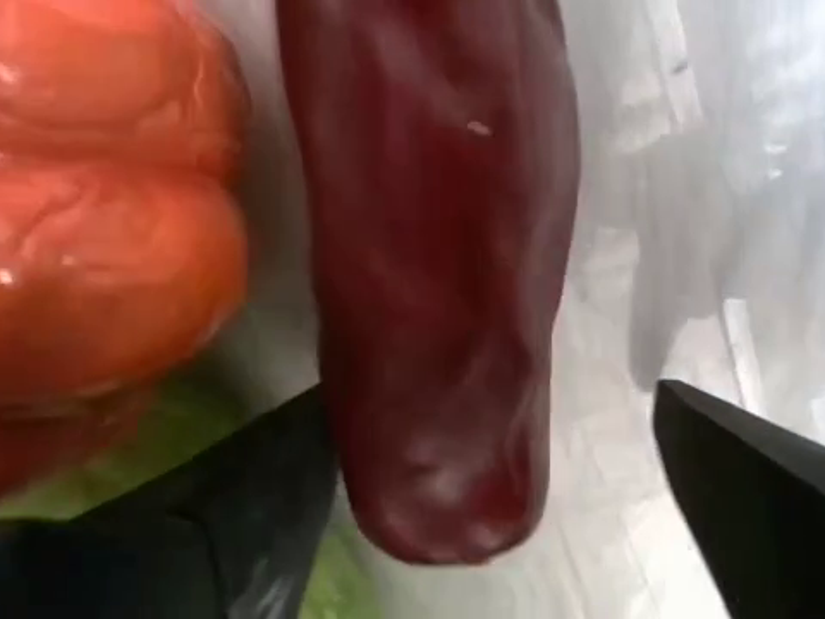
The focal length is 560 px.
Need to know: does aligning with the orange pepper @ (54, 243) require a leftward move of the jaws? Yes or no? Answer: yes
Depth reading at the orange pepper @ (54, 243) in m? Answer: 0.055 meters
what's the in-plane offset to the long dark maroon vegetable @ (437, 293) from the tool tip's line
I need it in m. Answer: left by 0.011 meters; up by 0.030 meters
